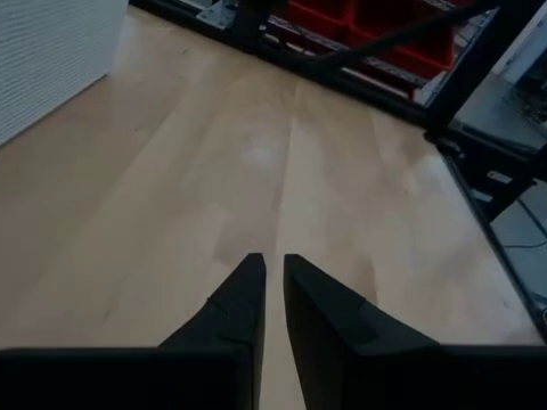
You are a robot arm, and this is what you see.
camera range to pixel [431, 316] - 294 millimetres
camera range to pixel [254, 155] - 368 millimetres
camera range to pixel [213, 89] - 445 millimetres
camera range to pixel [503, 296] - 355 millimetres
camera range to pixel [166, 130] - 338 millimetres
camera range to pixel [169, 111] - 364 millimetres
